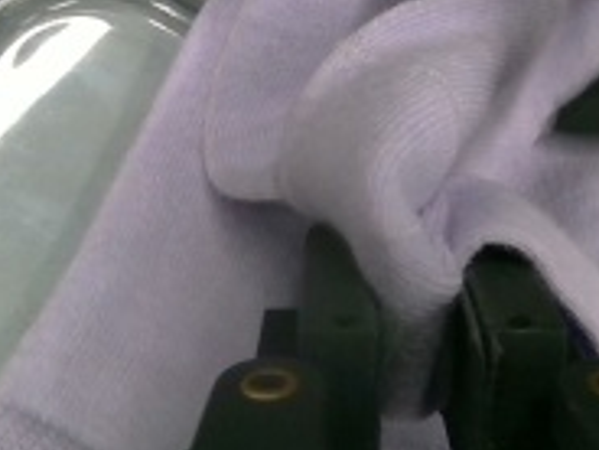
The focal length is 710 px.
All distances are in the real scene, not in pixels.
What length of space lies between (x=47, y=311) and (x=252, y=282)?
0.094ft

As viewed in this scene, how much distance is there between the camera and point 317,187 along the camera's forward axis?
8.5 centimetres

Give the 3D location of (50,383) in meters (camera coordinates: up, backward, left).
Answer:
(-0.020, -0.092, 0.032)

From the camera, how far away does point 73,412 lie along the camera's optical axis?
91 mm

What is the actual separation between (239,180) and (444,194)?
0.101 feet

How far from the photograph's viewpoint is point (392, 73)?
8.4cm

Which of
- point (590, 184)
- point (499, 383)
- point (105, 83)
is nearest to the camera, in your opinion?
point (499, 383)

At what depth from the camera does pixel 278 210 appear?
0.106 m

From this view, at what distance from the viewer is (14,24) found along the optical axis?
0.117 metres

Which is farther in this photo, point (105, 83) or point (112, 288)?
point (105, 83)

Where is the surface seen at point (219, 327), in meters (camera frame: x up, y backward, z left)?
(-0.014, -0.100, 0.011)

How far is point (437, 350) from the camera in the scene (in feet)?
0.265

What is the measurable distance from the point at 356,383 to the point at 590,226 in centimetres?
4.2

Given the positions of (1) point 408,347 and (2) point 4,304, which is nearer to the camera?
(1) point 408,347

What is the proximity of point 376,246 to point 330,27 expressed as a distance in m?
0.049

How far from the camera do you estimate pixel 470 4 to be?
0.100 metres

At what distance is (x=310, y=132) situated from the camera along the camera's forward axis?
0.285 feet

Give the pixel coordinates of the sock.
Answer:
(411, 145)
